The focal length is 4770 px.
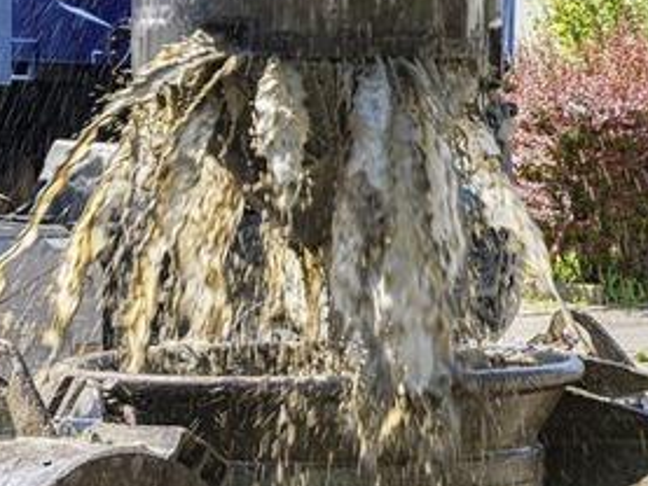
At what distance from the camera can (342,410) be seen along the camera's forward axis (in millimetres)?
8654

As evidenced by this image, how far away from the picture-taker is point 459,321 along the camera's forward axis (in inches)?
368

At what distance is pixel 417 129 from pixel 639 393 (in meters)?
1.38

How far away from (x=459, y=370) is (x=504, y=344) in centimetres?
139

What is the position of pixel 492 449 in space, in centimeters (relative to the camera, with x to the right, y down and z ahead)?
(32, 39, 907)

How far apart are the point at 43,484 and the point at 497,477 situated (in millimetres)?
1372

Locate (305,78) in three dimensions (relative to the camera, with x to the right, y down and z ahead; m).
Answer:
(-0.03, -0.31, 8.92)

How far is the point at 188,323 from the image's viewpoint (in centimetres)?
1027

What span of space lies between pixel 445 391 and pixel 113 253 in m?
1.67

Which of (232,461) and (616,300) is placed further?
(616,300)

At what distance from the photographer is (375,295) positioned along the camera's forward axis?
8970mm

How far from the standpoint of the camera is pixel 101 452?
26.6 feet

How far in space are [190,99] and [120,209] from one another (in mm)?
588

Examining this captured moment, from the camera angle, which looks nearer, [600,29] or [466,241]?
[466,241]

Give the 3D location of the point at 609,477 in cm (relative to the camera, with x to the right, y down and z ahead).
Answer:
(59, 49, 994)

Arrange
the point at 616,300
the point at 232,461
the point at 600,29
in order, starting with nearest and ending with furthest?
1. the point at 232,461
2. the point at 616,300
3. the point at 600,29

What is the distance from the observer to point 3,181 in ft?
55.7

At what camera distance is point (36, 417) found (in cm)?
854

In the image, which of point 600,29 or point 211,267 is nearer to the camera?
point 211,267

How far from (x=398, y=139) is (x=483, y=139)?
0.75 m

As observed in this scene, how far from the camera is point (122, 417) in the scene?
8.77 metres

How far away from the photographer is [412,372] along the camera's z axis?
344 inches

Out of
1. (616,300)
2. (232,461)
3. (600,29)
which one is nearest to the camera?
(232,461)
